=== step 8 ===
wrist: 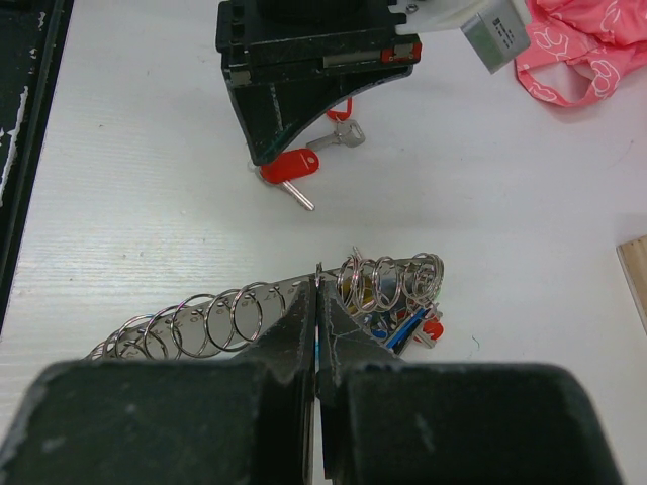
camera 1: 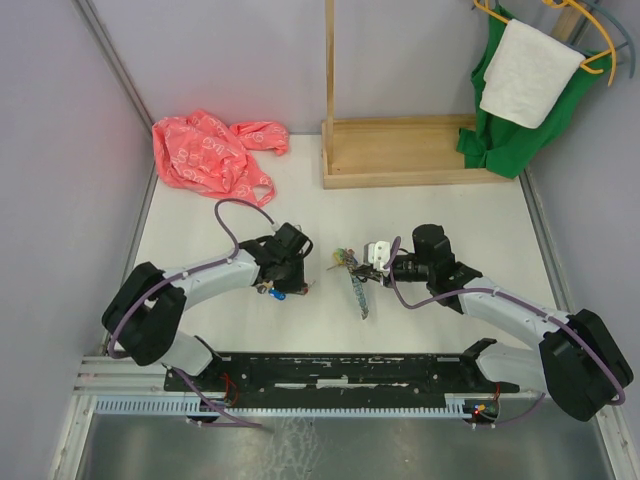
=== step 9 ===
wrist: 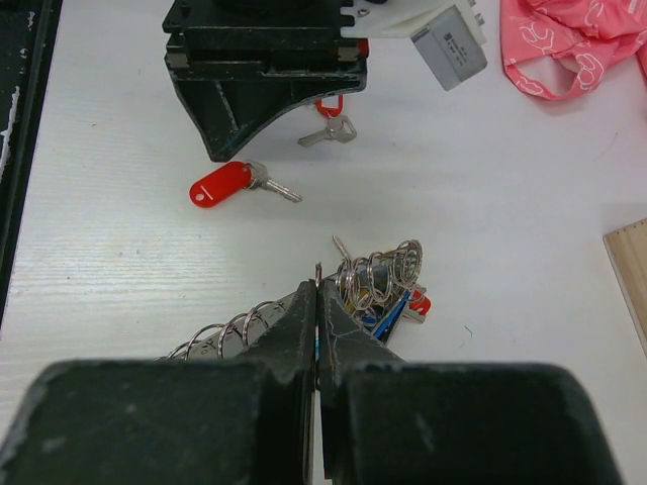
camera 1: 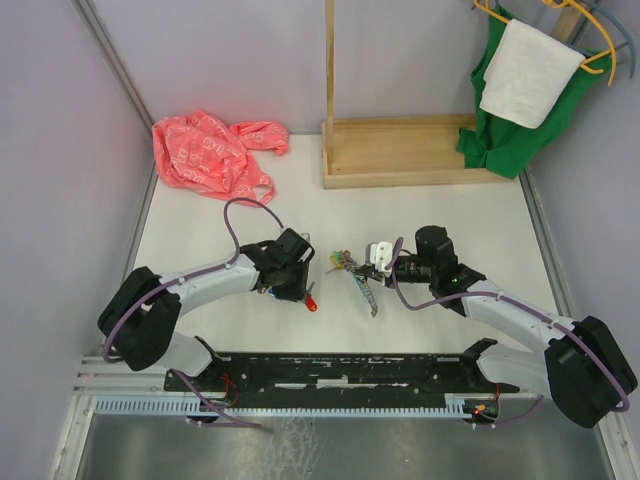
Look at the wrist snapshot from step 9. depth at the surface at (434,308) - 11.8 inches
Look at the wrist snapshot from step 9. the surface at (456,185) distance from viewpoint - 13.7 inches
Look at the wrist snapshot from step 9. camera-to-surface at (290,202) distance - 11.8 inches
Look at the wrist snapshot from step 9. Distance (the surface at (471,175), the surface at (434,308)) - 5.3 inches
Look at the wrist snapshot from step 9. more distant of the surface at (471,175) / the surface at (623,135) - the surface at (623,135)
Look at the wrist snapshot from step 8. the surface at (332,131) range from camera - 12.8 inches
